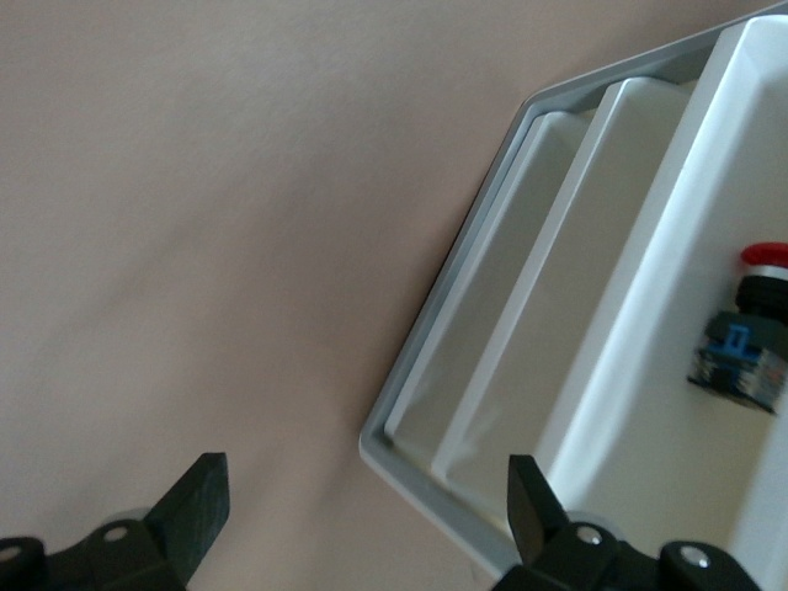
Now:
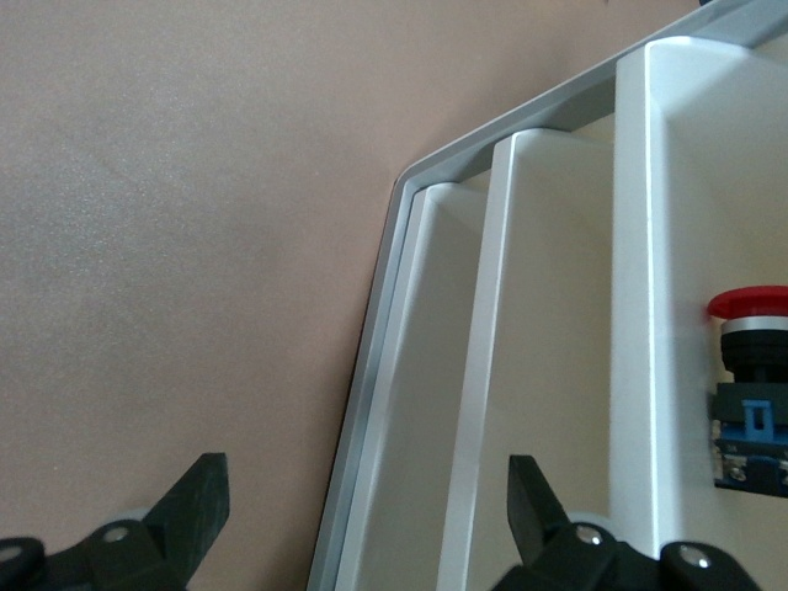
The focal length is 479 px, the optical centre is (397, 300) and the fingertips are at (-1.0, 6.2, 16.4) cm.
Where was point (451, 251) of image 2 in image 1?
[551, 170]
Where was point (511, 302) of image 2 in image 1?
[577, 216]
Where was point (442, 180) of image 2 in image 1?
[561, 109]
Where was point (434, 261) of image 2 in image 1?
[535, 175]
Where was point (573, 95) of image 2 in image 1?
[683, 53]
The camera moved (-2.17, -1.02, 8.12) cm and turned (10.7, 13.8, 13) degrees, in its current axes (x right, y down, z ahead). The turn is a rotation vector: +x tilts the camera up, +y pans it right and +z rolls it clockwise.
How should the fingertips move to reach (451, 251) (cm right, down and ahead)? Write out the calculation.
In image 1: (551, 170)
Lens distortion: small
With the camera's turn undone = (551, 170) rotated by (-10.7, -13.8, -13) degrees = (408, 249)
Shift in x = 408 − 451 = -43 px
Pixels from centre = 408 − 397 = 11 px
Depth = (focal length × move right − pixels from centre × move ahead) / shift = (479 × (-2.17) − 11 × 8.12) / (-43) = (-1039.43 − 89.32) / (-43) = -1128.75 / (-43) = 26.2 cm
Right of the camera = (x − centre x) × depth / focal length = (451 − 397) × 26.2 / 479 = 3.0 cm
Down from the camera = (y − centre y) × depth / focal length = (251 − 300) × 26.2 / 479 = -2.7 cm
Offset = (right, down, depth) − fingertips = (3.0, -2.7, 26.2) − (-1.0, 6.2, 16.4) = (4.0, -8.9, 9.8) cm
Between the fingers? no
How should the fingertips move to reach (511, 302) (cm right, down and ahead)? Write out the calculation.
In image 1: (577, 216)
Lens distortion: small
With the camera's turn undone = (577, 216) rotated by (-10.7, -13.8, -13) degrees = (441, 285)
Shift in x = 441 − 511 = -70 px
Pixels from centre = 441 − 397 = 44 px
Depth = (focal length × move right − pixels from centre × move ahead) / shift = (479 × (-2.17) − 44 × 8.12) / (-70) = (-1039.43 − 357.28) / (-70) = -1396.71 / (-70) = 20.0 cm
Right of the camera = (x − centre x) × depth / focal length = (511 − 397) × 20.0 / 479 = 4.8 cm
Down from the camera = (y − centre y) × depth / focal length = (302 − 300) × 20.0 / 479 = 0.1 cm
Offset = (right, down, depth) − fingertips = (4.8, 0.1, 20.0) − (-1.0, 6.2, 16.4) = (5.8, -6.1, 3.6) cm
Between the fingers? no
